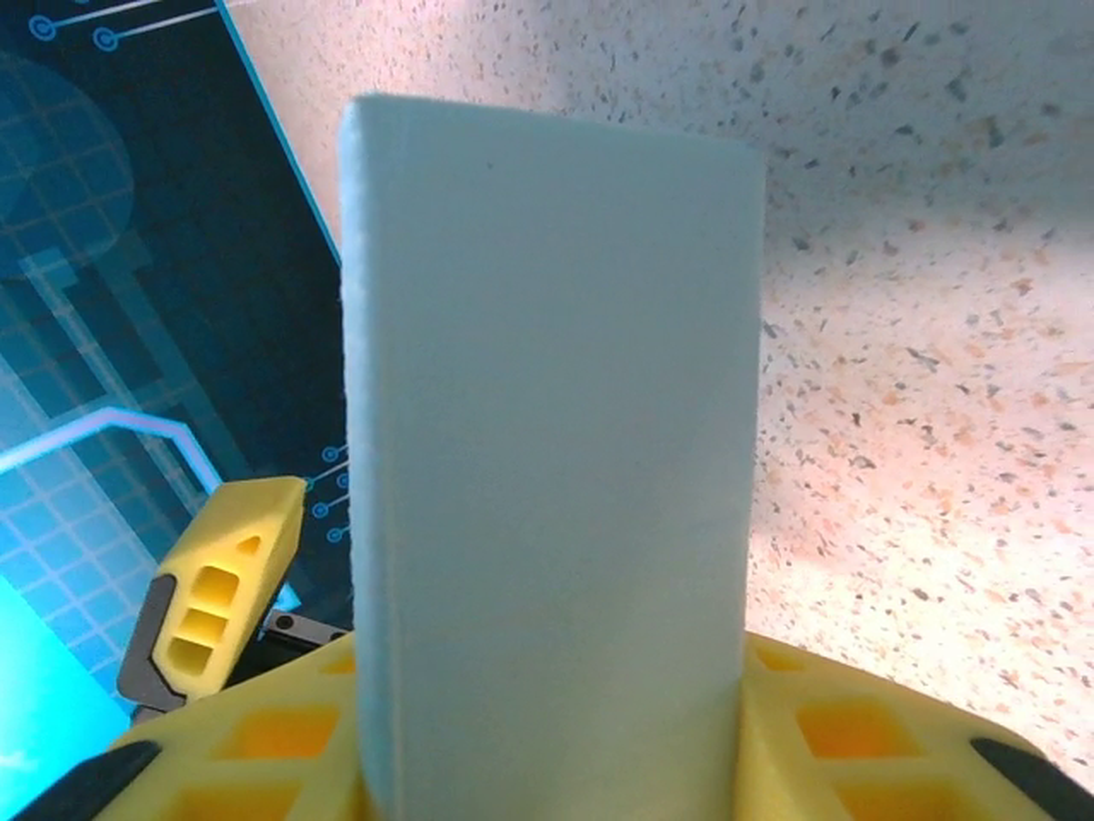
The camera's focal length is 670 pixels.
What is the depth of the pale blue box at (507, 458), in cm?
6.7
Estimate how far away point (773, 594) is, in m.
0.224
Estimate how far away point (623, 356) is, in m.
0.063
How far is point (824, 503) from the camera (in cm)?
17.7
